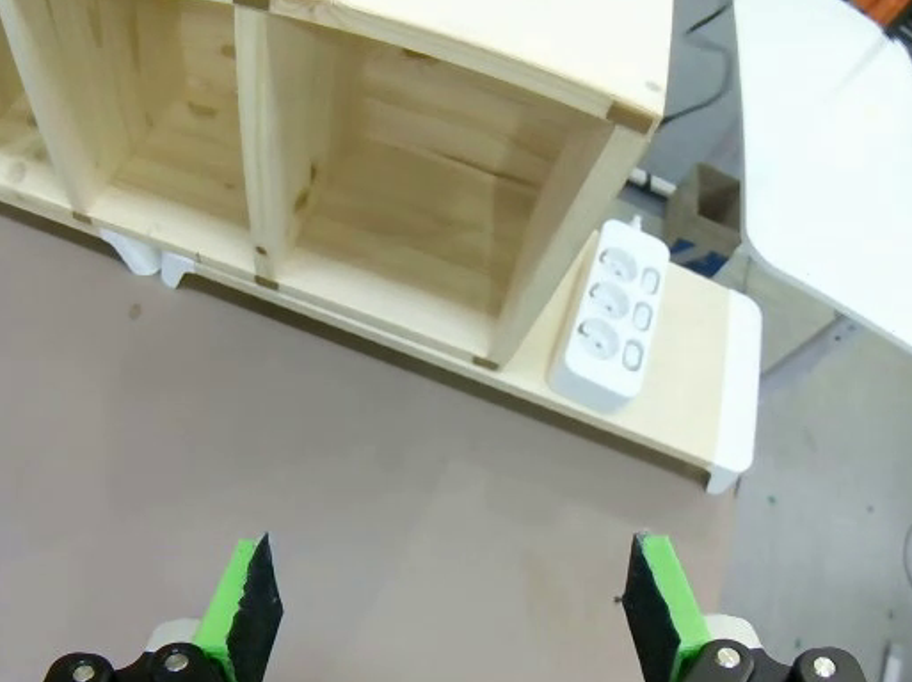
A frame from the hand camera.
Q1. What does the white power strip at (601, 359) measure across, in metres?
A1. About 0.076 metres, judging by the image.

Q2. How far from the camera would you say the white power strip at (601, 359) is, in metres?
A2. Around 0.502 metres.

